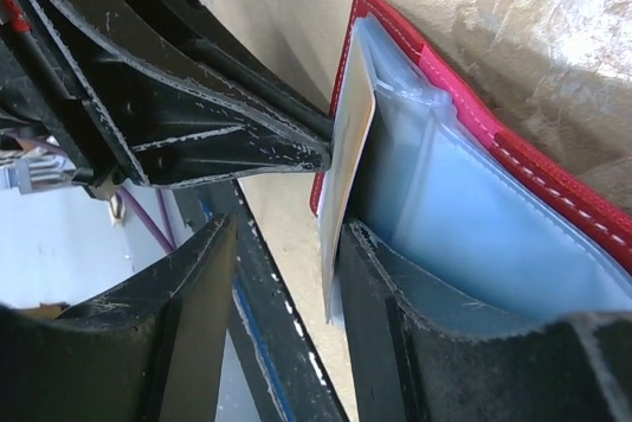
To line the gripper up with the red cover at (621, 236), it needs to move 6.8 centimeters right.
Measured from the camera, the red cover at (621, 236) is 9.1 centimeters away.
